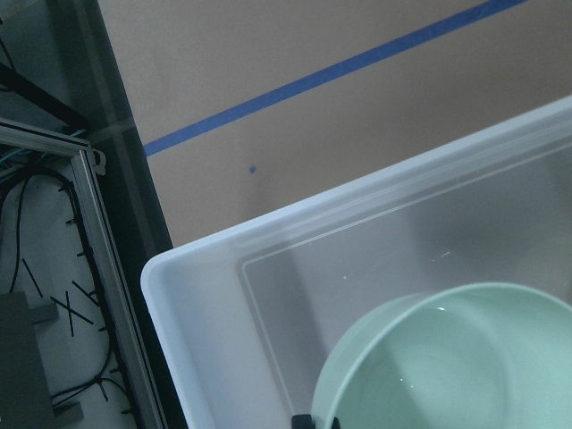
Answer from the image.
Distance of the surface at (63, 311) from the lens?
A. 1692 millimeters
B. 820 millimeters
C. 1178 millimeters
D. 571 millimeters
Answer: C.
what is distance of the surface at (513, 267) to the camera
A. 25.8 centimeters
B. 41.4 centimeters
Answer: A.
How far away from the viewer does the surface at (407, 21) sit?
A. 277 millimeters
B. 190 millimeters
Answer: A.
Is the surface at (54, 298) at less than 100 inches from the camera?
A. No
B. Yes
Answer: B.
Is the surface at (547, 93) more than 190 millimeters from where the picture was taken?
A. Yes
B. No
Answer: A.
